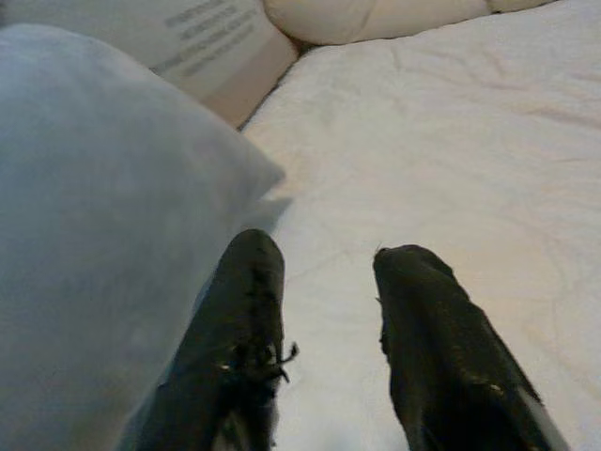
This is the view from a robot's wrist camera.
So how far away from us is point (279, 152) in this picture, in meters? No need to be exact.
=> 0.51 meters
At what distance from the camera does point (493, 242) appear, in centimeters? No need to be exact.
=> 31 centimeters
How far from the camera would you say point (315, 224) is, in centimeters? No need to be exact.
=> 38 centimeters
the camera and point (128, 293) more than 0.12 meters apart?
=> yes
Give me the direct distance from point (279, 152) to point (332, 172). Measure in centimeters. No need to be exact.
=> 10 centimeters
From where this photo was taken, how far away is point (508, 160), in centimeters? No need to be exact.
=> 40 centimeters
